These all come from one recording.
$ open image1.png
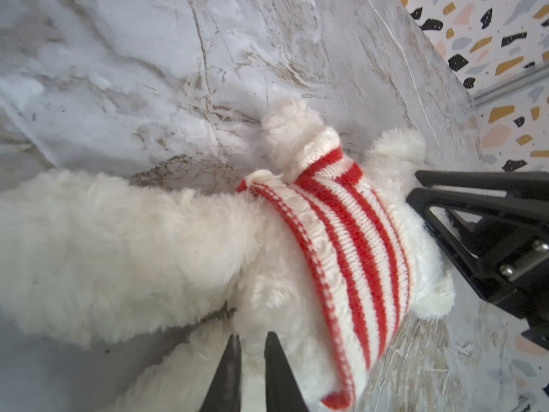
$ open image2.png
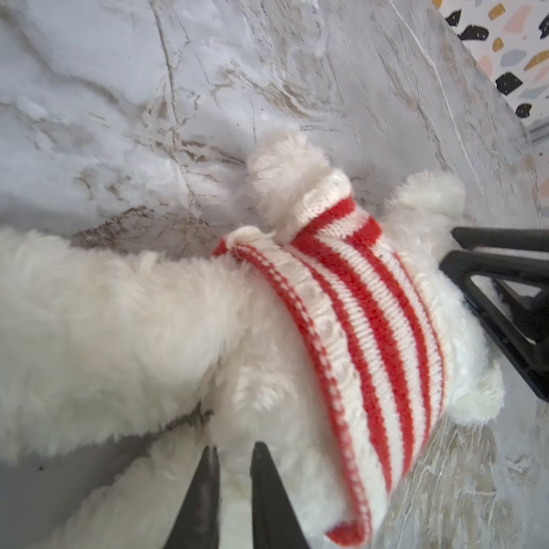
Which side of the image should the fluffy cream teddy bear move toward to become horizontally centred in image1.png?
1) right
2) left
1
